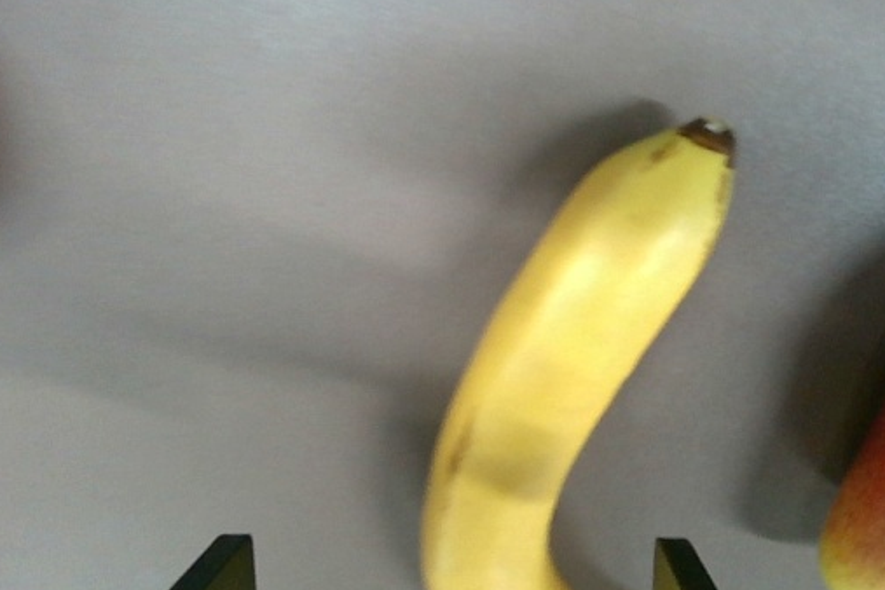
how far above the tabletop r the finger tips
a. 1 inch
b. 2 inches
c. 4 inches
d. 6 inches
b
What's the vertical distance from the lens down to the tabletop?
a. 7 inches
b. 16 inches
a
